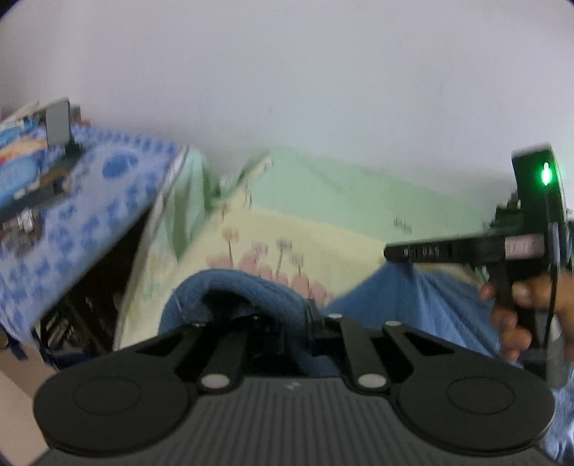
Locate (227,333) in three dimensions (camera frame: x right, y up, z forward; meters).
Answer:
(-0.023, -0.033, 0.086)

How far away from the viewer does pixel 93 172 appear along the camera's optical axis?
35.3 centimetres

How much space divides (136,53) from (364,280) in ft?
2.153

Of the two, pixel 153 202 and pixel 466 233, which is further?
pixel 466 233

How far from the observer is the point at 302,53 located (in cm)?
41.3

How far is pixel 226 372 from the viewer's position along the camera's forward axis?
0.062 meters

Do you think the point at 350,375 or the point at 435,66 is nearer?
the point at 350,375

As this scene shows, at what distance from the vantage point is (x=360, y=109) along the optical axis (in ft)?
1.519

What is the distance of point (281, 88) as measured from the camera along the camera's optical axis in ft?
1.515

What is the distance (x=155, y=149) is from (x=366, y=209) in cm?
40.6

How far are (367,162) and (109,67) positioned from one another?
0.671 m

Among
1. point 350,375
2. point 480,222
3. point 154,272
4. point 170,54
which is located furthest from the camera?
point 480,222

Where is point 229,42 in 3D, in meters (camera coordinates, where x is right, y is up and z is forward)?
(-0.127, 0.382, 0.410)

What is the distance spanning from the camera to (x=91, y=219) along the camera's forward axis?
282mm

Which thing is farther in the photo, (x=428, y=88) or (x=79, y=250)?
(x=428, y=88)

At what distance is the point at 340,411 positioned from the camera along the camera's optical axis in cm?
4.9

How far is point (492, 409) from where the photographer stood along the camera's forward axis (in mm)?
39

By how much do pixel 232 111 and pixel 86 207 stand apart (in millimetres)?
346

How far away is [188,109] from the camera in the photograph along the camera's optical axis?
0.508 meters

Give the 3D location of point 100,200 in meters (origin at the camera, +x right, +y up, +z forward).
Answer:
(-0.284, 0.055, 0.313)

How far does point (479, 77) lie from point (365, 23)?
24.6 cm

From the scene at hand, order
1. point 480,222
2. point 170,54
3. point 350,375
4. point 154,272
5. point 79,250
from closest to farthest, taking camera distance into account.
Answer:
1. point 350,375
2. point 79,250
3. point 154,272
4. point 170,54
5. point 480,222

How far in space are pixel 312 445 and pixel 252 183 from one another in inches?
15.41
